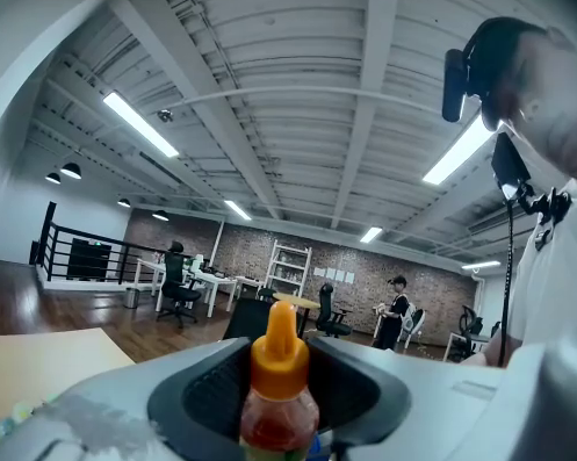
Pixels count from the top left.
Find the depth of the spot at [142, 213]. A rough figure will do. 192 inches
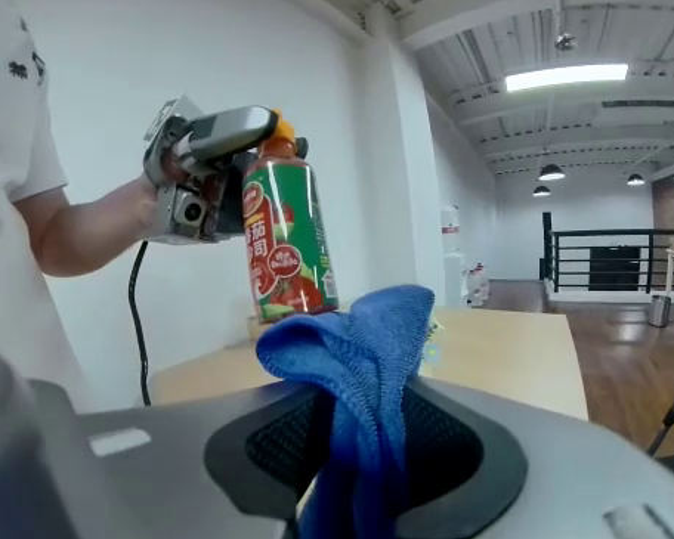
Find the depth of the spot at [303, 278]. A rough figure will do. 5 inches
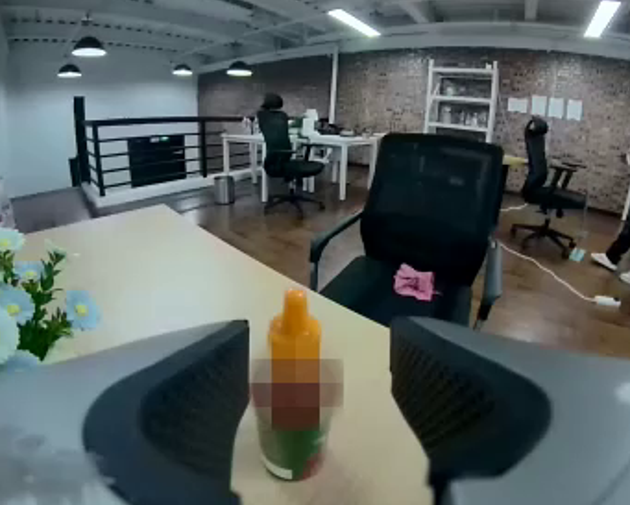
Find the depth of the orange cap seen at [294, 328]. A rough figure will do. 7 inches
